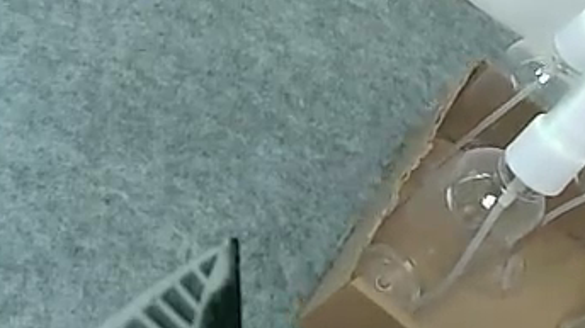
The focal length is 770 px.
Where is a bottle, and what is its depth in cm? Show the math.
Pixel: (456, 230)
Endpoints: (456, 157), (542, 217)
Size in pixels = √((542 − 456)² + (217 − 157)²) = 105 px
Actual size ≈ 4.0 cm
Distance = focal length × actual size ÷ size in pixels = 770 × 4.0 ÷ 105 = 29.3 cm
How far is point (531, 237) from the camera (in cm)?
42.0
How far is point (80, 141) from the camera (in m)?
0.329
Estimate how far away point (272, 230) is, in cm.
35.1
